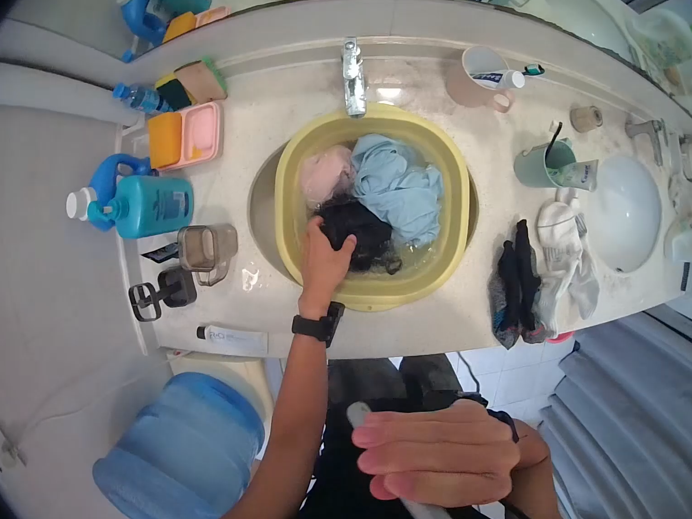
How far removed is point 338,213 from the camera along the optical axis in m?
0.496

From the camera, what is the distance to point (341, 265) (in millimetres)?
422

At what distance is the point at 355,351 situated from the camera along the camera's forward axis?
53.7 centimetres

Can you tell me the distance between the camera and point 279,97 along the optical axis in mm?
442

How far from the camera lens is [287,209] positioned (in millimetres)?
490

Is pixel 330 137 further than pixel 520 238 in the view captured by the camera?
Yes

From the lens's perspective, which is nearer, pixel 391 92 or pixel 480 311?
pixel 391 92

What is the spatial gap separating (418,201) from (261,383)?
506 millimetres

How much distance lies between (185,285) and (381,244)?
411 millimetres

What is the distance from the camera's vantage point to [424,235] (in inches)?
20.29

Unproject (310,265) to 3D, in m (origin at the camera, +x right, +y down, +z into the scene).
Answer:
(-0.053, 0.008, 0.422)

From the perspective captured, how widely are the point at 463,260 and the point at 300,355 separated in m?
0.326

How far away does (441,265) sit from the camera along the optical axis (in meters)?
0.496

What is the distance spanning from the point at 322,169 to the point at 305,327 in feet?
0.933

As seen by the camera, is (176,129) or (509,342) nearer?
(176,129)

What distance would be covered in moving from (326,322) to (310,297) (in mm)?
45

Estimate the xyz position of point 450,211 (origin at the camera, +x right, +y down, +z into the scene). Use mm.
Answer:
(195, -90, 494)

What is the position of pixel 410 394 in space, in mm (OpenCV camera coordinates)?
(132, 279, 520)

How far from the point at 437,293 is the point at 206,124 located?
1.752 ft

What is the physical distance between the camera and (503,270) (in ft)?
1.490

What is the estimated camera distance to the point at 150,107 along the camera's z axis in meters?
0.395
